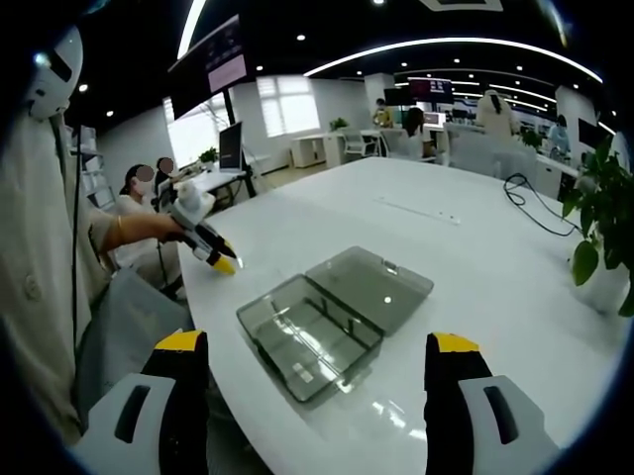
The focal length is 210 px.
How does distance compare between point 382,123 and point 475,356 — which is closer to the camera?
point 475,356

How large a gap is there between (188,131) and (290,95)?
2.675m

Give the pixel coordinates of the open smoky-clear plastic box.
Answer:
(306,336)

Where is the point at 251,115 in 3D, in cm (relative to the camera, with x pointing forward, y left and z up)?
(408.4, 156.4, 297.4)

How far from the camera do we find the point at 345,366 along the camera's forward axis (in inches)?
8.57

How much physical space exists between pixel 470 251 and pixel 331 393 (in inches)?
14.30

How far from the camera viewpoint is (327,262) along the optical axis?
34.5cm

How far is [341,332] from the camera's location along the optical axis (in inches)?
10.33

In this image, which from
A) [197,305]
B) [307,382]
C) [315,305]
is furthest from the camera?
[197,305]

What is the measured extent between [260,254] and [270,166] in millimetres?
4816

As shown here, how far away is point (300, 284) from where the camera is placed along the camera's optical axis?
315 mm

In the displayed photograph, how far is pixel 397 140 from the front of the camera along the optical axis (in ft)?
6.198

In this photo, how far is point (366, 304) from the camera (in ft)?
0.869

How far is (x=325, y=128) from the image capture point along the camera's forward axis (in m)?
5.170

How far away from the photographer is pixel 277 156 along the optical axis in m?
4.789

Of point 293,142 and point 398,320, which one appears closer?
point 398,320

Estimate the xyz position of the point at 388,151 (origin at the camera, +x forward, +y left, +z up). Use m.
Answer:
(2.125, -0.803, 1.023)

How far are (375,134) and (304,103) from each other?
2.755 metres
